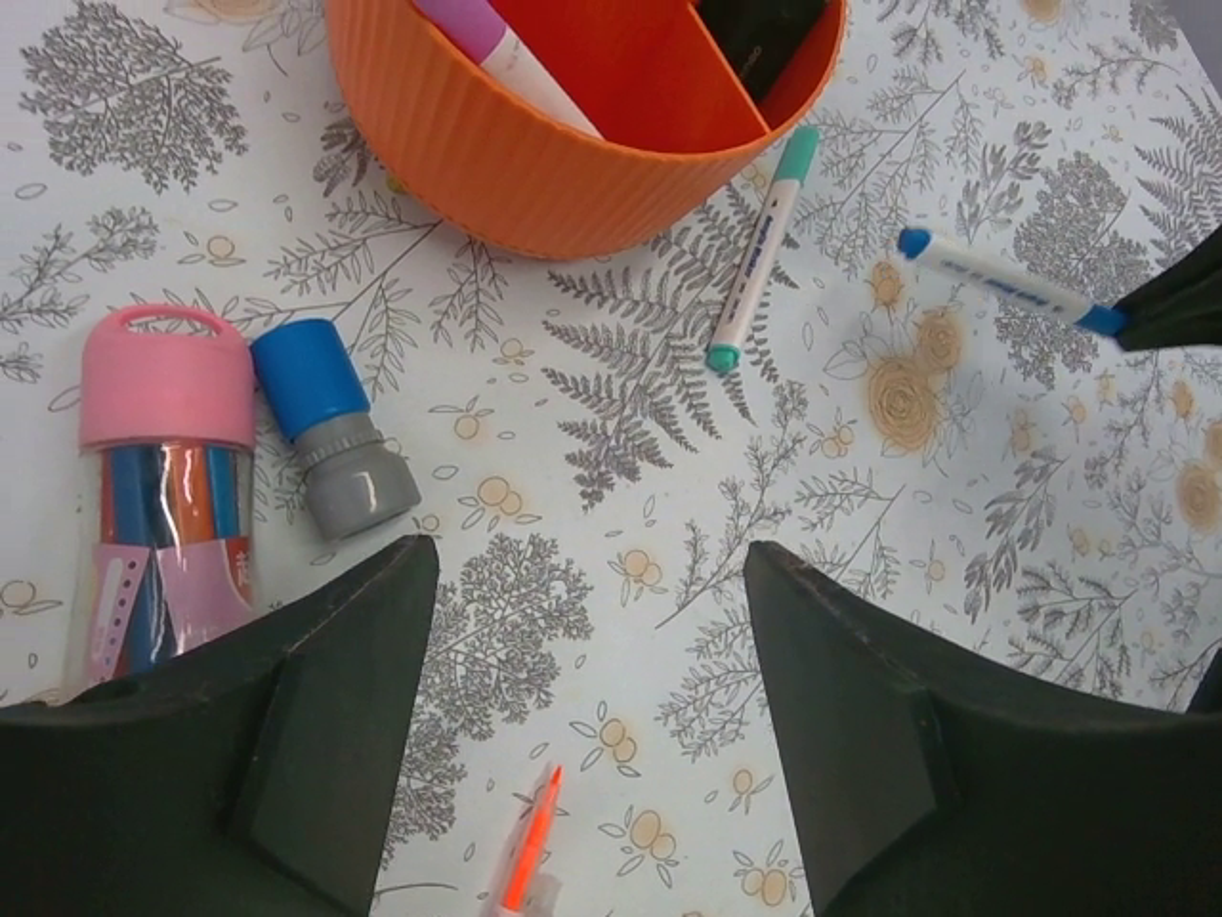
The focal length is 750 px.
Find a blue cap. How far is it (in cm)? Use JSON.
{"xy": [302, 367], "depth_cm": 21.8}
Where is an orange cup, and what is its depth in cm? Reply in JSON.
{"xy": [541, 190], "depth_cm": 20.9}
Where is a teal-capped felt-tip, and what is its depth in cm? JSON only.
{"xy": [804, 142], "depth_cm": 32.7}
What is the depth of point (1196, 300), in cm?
27.8
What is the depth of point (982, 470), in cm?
35.5
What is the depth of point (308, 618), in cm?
10.0
